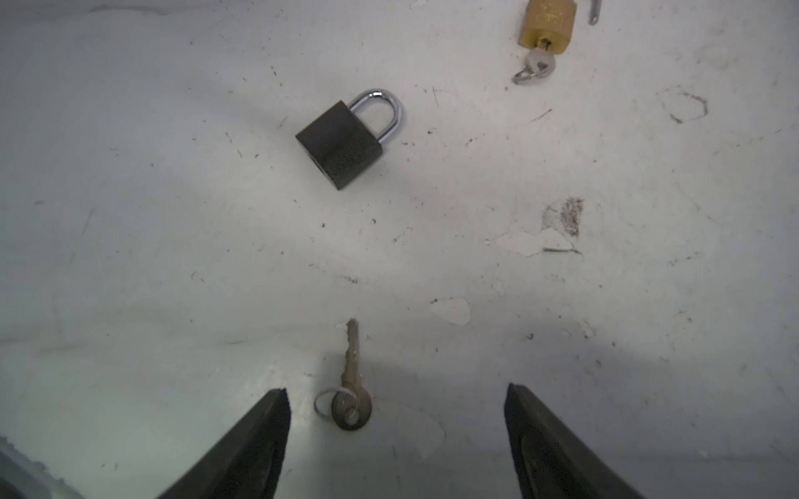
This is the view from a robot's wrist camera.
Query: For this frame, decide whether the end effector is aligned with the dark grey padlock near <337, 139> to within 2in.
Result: Nope.
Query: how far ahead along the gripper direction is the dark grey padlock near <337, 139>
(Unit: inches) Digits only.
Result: 3
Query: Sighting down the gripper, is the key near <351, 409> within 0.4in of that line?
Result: Nope.
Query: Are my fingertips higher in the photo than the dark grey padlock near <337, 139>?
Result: Nope.
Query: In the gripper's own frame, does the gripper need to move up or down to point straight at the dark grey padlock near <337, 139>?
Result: up
